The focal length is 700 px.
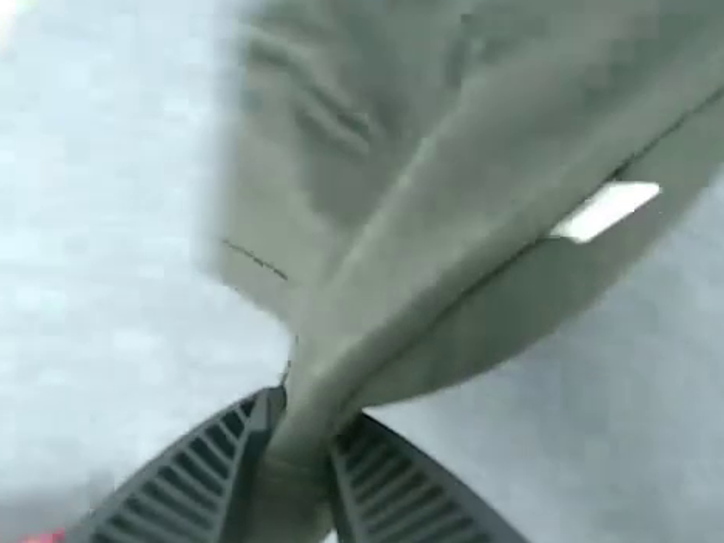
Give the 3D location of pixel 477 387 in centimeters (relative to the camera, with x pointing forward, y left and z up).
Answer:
(30.3, -5.0, -5.0)

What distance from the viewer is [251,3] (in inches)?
14.09

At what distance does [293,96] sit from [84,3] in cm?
15.2

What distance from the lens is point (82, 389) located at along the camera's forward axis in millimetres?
351

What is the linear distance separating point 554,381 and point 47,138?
0.957 ft

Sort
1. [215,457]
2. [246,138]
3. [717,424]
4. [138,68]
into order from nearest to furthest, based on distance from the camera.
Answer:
[215,457] → [717,424] → [246,138] → [138,68]

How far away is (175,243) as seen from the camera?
1.151 feet

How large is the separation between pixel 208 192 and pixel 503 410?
0.177 metres

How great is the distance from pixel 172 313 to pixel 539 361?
177 mm

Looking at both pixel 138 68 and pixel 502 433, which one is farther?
pixel 138 68

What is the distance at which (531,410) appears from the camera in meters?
0.297

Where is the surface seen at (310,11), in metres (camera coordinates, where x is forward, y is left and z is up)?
(0.331, 0.024, 0.122)

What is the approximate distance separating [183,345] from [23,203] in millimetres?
127

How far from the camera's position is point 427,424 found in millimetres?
307

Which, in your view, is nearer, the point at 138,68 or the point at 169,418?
the point at 169,418

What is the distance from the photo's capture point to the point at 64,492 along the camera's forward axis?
343mm

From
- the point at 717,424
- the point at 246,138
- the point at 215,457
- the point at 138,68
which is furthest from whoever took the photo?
the point at 138,68

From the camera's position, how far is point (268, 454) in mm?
121

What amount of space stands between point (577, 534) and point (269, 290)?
165 mm

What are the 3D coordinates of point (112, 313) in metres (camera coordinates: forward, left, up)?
(0.354, 0.128, -0.021)

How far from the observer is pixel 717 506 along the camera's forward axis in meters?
0.274

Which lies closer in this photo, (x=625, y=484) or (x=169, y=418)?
(x=625, y=484)

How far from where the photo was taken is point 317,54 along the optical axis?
1.046 feet
